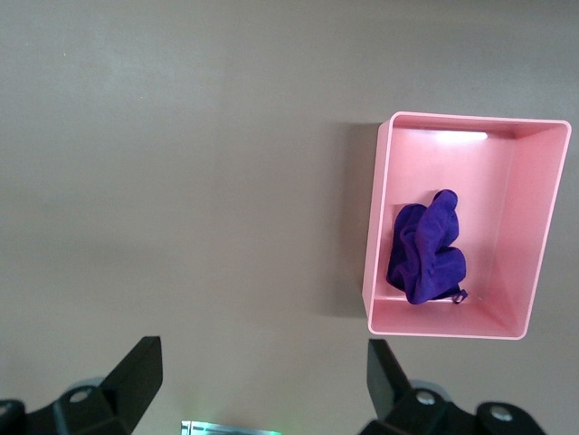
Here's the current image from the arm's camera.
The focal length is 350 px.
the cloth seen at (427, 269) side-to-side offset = Right by 0.218m.
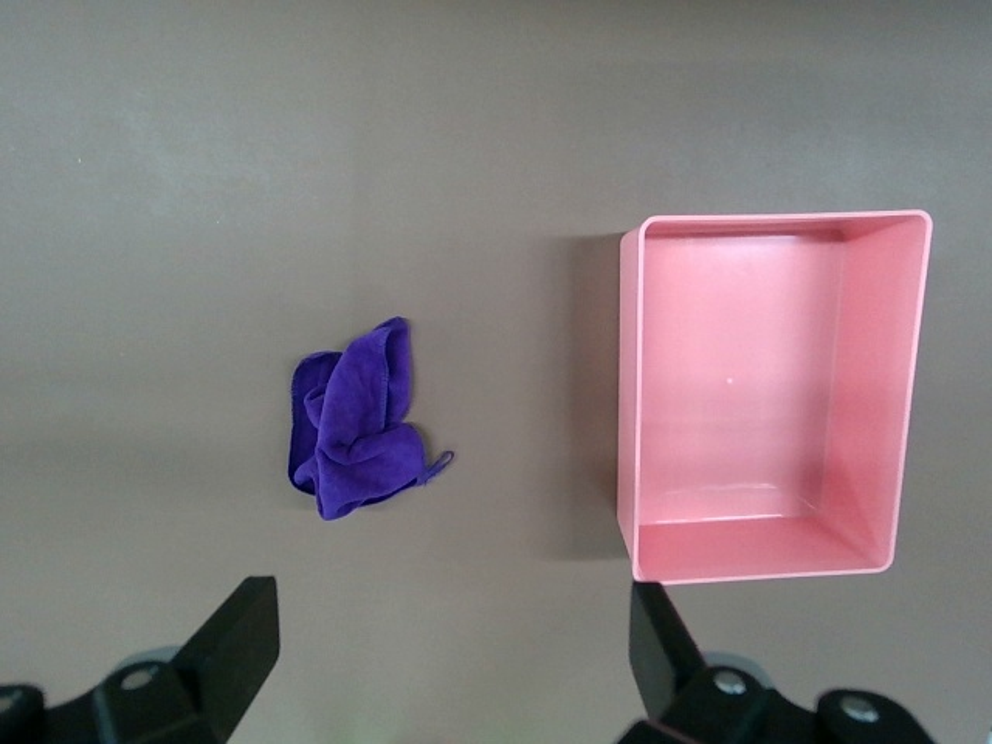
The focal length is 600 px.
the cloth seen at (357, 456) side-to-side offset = Left by 0.115m.
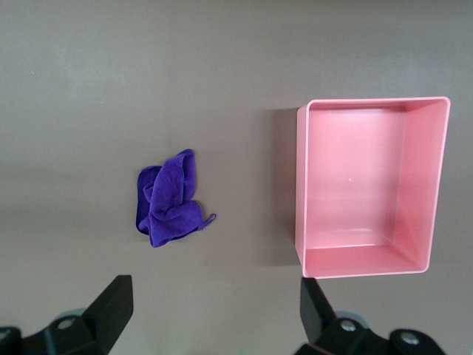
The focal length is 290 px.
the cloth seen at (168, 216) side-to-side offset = Left by 0.117m.
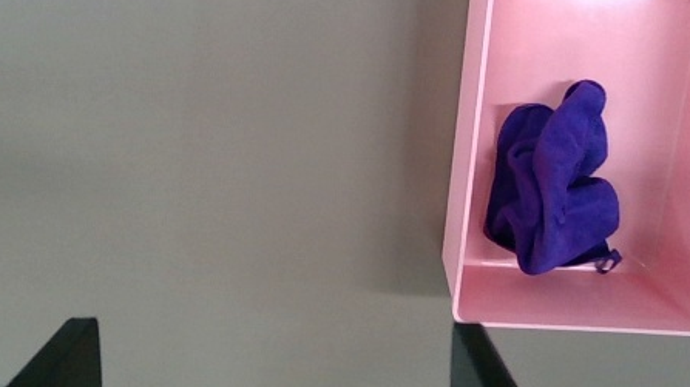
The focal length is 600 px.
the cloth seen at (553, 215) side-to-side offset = Right by 0.218m.
